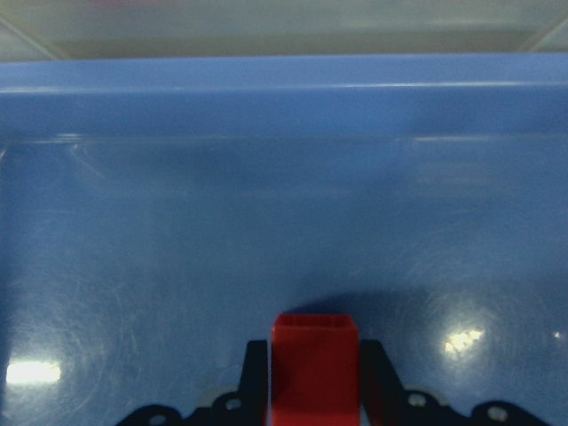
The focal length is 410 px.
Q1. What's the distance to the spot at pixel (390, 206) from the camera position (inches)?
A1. That's 7.1 inches.

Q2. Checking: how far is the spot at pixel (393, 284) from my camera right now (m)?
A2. Maybe 0.175 meters.

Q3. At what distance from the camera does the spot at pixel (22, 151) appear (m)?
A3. 0.186 meters or so.

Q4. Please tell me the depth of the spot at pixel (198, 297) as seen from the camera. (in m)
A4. I'd estimate 0.177 meters.

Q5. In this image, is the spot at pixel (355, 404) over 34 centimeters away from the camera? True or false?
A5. False.

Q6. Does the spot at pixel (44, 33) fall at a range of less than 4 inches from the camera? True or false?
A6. False.

